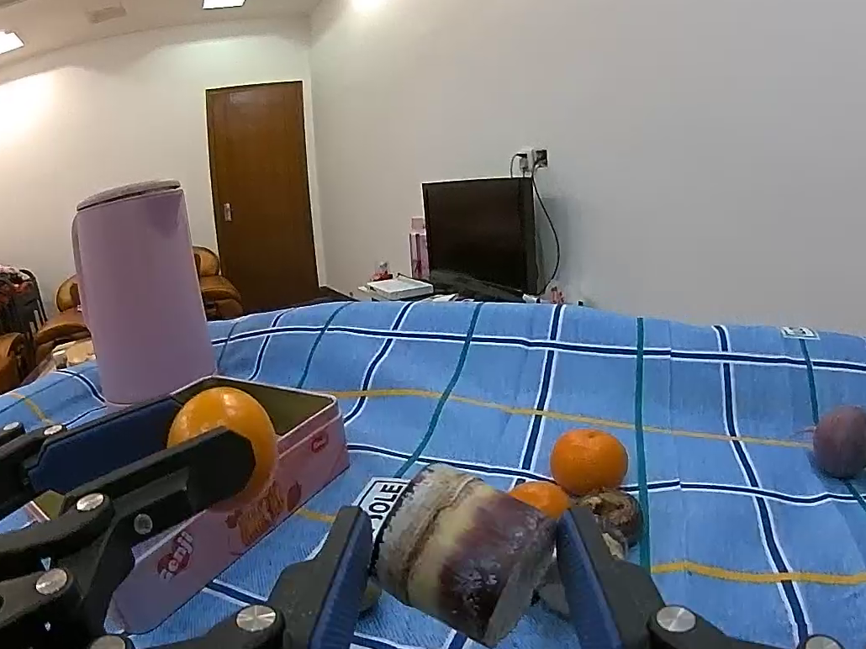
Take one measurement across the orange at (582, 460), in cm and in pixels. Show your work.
Physical size ≈ 4.6 cm
Opposite edges: (551, 467), (627, 452)
Size in pixels = √((627 - 551)² + (467 - 452)²) = 77 px
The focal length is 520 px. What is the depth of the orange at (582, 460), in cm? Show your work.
Distance = focal length × physical size / size in pixels = 520 × 4.6 / 77 = 31.1 cm
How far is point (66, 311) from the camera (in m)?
2.90
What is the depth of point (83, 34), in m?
2.60
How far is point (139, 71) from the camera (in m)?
3.08
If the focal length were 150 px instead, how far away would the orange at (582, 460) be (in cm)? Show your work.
Distance = focal length × physical size / size in pixels = 150 × 4.6 / 77 = 9.0 cm
